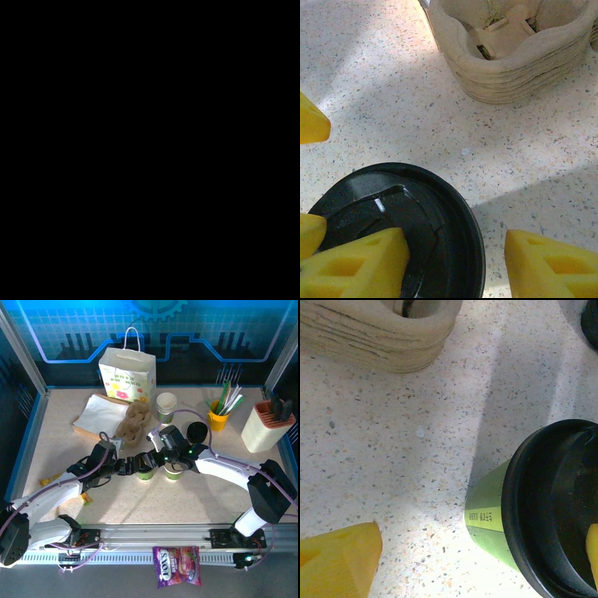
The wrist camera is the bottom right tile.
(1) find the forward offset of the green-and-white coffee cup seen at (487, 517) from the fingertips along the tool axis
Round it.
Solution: 0.04 metres.
